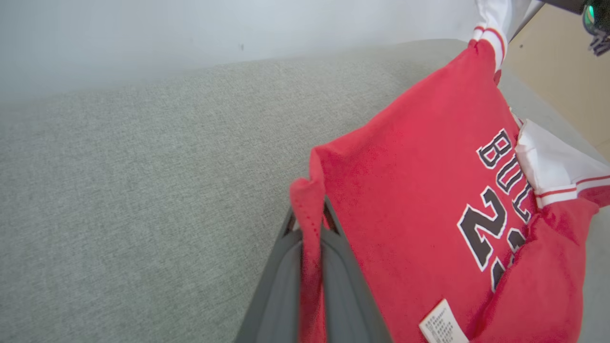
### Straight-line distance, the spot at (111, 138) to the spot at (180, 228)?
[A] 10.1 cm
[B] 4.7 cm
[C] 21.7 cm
A

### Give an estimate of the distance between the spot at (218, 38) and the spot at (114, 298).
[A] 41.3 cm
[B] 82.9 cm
A

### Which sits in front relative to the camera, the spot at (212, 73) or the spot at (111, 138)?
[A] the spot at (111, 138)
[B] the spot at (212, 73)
A

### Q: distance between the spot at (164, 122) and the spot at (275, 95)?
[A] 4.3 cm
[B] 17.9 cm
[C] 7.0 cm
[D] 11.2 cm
D

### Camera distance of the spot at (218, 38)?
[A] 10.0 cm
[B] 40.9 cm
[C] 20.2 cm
B

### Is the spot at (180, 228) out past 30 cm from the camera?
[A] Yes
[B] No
B

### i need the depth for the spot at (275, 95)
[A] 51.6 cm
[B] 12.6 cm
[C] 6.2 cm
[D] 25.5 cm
D

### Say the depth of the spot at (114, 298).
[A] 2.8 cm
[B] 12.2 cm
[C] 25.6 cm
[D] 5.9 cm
B

